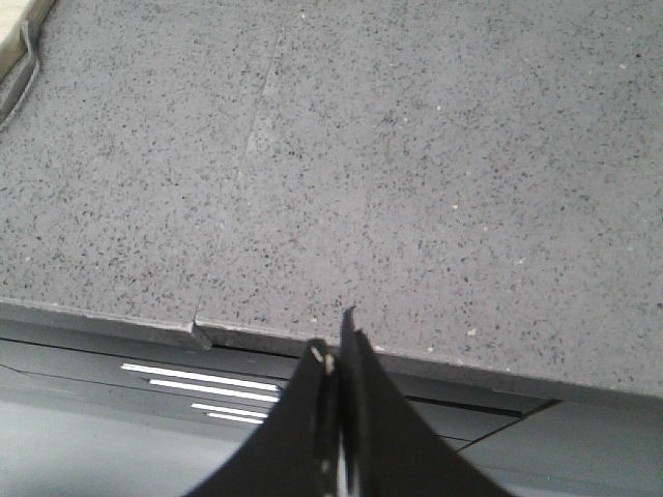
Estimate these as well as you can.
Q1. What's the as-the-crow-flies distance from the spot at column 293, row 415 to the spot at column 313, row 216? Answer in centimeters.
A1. Estimated: 21.0 centimeters.

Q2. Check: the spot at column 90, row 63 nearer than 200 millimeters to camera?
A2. No

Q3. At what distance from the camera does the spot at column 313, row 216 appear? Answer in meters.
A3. 0.288 meters or so.

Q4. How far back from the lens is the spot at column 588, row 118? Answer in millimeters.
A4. Close to 310 millimeters.

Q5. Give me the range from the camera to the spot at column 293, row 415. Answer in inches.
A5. The camera is 3.2 inches from the spot at column 293, row 415.

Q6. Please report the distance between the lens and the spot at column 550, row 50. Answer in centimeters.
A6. That's 33.7 centimeters.

